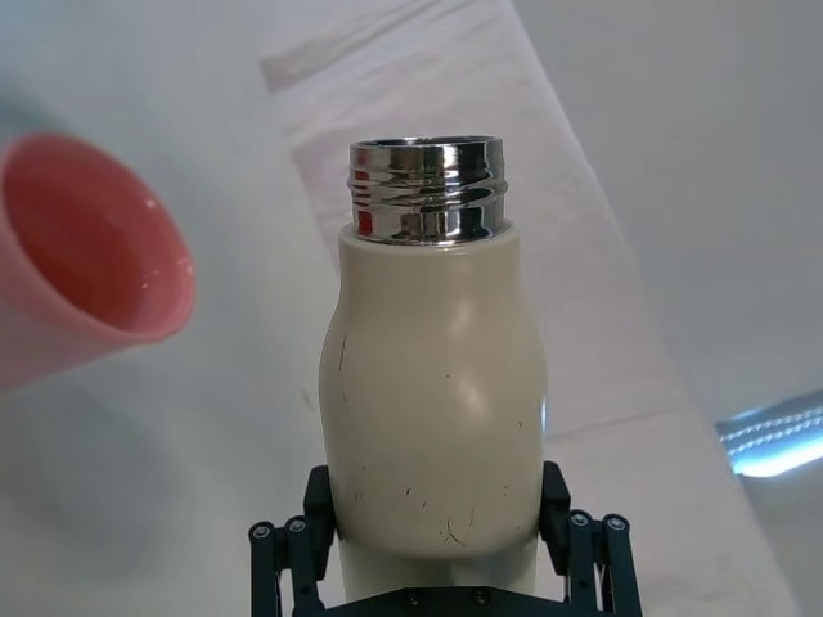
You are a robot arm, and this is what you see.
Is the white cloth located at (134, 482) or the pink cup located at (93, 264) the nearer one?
The pink cup is closest.
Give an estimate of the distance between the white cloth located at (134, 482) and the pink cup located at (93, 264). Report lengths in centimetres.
roughly 10.0 cm
